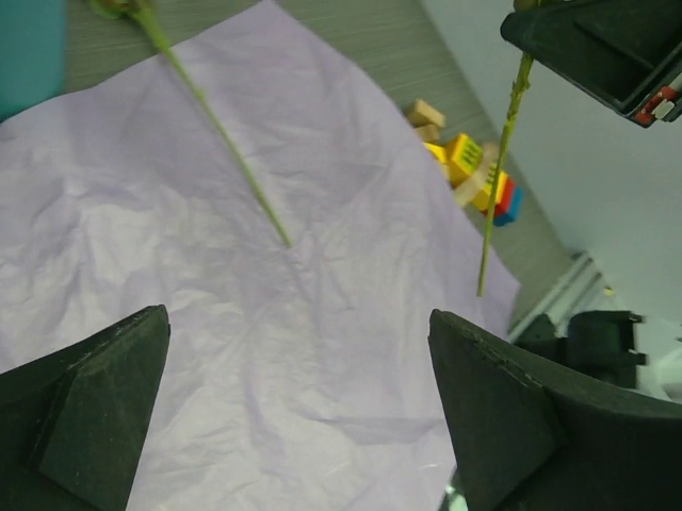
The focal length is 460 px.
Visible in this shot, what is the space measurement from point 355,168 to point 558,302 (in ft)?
1.316

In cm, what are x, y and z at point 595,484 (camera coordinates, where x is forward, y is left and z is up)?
(6.7, -3.6, -3.2)

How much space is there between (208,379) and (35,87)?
0.278 metres

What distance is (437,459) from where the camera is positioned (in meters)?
0.500

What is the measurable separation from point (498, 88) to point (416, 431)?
592 mm

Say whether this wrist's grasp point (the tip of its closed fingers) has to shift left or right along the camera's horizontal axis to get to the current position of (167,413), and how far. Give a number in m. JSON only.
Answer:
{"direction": "left", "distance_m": 0.127}

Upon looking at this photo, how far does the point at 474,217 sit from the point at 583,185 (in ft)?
0.783

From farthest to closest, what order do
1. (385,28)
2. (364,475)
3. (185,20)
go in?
(385,28)
(185,20)
(364,475)

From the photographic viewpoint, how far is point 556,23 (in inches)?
10.56

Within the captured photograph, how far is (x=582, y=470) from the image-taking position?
0.070 meters

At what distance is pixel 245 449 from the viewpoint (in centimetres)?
39.1

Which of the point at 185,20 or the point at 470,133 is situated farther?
the point at 470,133

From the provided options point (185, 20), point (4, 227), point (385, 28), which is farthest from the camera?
point (385, 28)

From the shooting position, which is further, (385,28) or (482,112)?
(482,112)

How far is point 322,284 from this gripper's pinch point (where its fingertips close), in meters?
0.345

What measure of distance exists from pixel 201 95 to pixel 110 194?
0.533ft

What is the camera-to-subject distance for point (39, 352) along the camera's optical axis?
1.069ft

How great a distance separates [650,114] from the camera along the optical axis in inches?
10.32

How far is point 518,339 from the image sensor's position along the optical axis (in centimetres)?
64.8

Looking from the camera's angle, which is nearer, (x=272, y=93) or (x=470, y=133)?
(x=272, y=93)

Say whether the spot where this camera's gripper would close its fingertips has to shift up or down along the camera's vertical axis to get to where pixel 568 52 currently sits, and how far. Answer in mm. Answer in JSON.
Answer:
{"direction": "up", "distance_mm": 135}

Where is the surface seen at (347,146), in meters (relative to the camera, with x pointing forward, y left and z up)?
(0.567, -0.007, 0.134)

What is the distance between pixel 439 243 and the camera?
60.2cm

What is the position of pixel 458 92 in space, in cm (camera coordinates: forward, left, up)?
(78.3, -19.4, 27.3)

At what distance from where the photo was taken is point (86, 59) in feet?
1.392

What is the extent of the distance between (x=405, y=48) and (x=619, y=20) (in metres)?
0.519

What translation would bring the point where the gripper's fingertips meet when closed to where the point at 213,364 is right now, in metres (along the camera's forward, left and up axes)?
(0.251, 0.098, -0.078)
